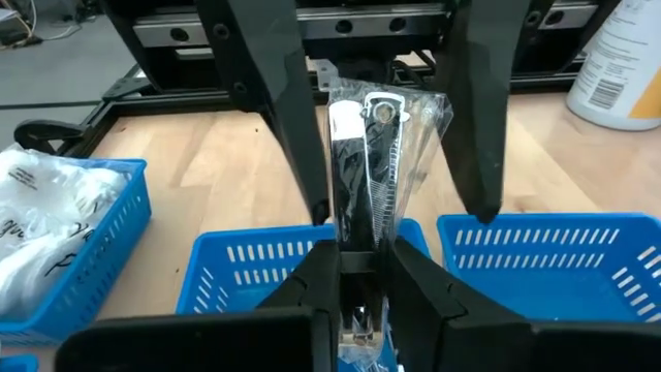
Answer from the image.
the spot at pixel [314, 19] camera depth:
12 cm
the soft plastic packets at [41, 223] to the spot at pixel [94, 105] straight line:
256 cm
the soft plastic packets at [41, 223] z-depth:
21 cm
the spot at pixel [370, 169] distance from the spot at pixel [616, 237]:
24 cm
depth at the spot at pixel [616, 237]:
24 cm
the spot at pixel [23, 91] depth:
243 cm
